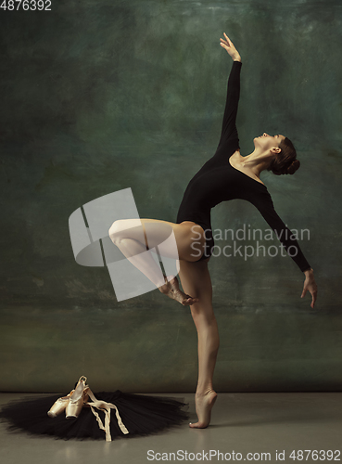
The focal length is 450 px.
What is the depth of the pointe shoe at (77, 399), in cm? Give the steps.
Edge pixels: (86, 377), (69, 418)
Real size across the view ≈ 31.3 cm
Size in pixels = sqrt((86 - 69)^2 + (418 - 377)^2) = 44 px
Distance from the camera = focal length * real size / size in pixels = 450 * 31.3 / 44 = 320.1 cm
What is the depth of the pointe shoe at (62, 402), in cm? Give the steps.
Edge pixels: (72, 389), (52, 417)
Real size across the view ≈ 24.0 cm
Size in pixels = sqrt((72 - 52)^2 + (417 - 389)^2) = 34 px
Distance from the camera = focal length * real size / size in pixels = 450 * 24.0 / 34 = 317.6 cm
